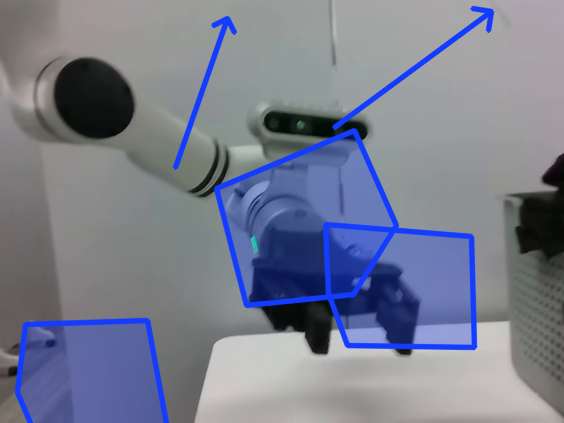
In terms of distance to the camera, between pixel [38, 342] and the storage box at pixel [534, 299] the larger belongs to pixel [38, 342].
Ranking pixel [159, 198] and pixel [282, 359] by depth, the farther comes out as pixel [159, 198].
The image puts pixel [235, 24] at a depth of twenty-eight inches.
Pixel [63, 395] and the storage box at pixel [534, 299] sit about eighty-six inches from each other.
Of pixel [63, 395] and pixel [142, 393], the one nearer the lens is pixel [142, 393].
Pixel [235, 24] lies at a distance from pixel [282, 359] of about seventeen inches.
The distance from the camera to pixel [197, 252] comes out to thirty inches.
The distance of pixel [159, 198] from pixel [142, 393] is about eleven inches.
